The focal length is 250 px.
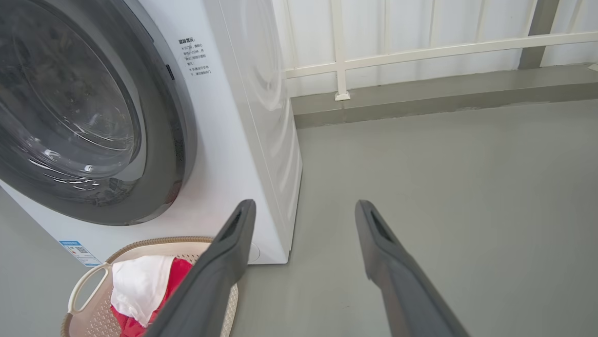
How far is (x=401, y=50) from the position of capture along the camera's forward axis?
108.9 cm

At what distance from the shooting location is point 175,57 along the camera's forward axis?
327mm

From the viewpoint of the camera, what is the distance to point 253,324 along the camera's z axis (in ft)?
1.636

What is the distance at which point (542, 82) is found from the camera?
0.972 m

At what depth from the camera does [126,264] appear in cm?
49.1

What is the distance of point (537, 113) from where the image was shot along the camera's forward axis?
0.909 meters

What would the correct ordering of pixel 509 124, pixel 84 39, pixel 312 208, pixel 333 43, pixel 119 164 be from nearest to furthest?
pixel 84 39 < pixel 119 164 < pixel 312 208 < pixel 509 124 < pixel 333 43

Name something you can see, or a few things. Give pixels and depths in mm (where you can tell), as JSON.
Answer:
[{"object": "white railing", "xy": [431, 48], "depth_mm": 1050}, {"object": "red clothes", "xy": [133, 325], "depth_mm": 441}, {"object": "basket", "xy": [85, 289]}, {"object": "washing machine", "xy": [236, 135], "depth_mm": 385}]

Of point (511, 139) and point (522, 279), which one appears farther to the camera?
point (511, 139)

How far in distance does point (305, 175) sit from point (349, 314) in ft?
1.538

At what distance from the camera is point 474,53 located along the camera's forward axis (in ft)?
3.402

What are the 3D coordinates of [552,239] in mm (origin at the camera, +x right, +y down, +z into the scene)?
(540, 151, 522)

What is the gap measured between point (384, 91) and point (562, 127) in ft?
2.112

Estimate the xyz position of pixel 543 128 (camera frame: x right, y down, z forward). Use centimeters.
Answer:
(82.8, -13.6, 83.1)

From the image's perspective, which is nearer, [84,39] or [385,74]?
[84,39]

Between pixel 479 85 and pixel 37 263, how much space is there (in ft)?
5.731

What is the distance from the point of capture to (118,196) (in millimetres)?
447

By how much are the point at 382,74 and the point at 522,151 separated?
0.664 meters
